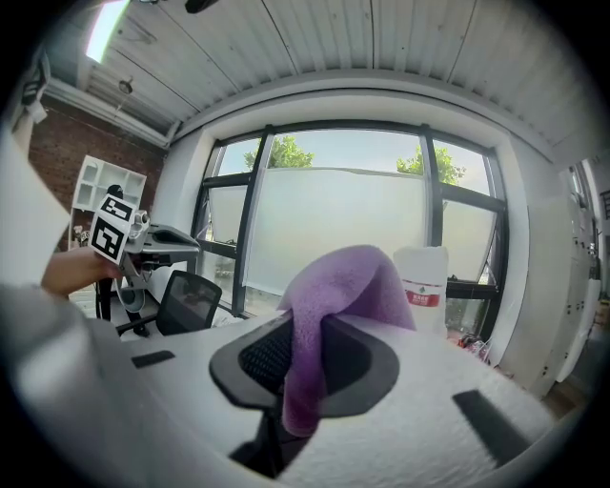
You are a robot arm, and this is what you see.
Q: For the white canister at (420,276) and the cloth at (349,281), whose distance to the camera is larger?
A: The white canister is the farther one.
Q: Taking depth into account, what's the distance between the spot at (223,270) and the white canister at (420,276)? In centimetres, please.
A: Roughly 187.0 centimetres.
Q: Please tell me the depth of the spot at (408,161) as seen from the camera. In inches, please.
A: 43.6 inches.
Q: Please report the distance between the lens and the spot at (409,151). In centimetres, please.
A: Close to 110.4 centimetres.
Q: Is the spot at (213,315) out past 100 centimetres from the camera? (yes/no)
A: No
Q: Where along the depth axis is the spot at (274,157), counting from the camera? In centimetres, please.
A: It's roughly 150.3 centimetres from the lens.
